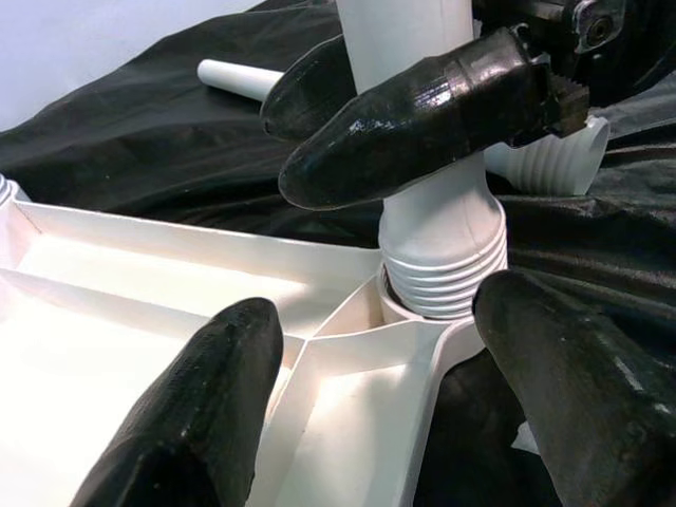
> Figure out whether the socket near (x=445, y=284) or the surface at (x=41, y=305) is nearer the camera.
(a) the surface at (x=41, y=305)
(b) the socket near (x=445, y=284)
(b)
> Check: the surface at (x=524, y=308) nearer than 0.042 m to camera?
(a) Yes
(b) No
(b)
> Which is closer to the camera if you compare the surface at (x=35, y=277) and the surface at (x=473, y=186)?
(a) the surface at (x=35, y=277)
(b) the surface at (x=473, y=186)
(b)
> Length of the straight line joining the surface at (x=533, y=344) and the socket near (x=445, y=284)?
(a) 0.232 m
(b) 0.127 m
(c) 0.070 m
(d) 0.421 m
(c)
> what is distance of the surface at (x=380, y=453) to the camera
(a) 0.082 m
(b) 0.155 m
(c) 0.024 m
(d) 0.044 m
(b)
> What is the depth value of the surface at (x=455, y=232)?
(a) 0.139 m
(b) 0.082 m
(a)
> I'd like the distance from the camera to the surface at (x=533, y=344).
(a) 0.044 m
(b) 0.078 m
(c) 0.025 m
(b)
> Say how far the surface at (x=380, y=453) is from the surface at (x=524, y=308).
(a) 0.179 m
(b) 0.097 m
(b)
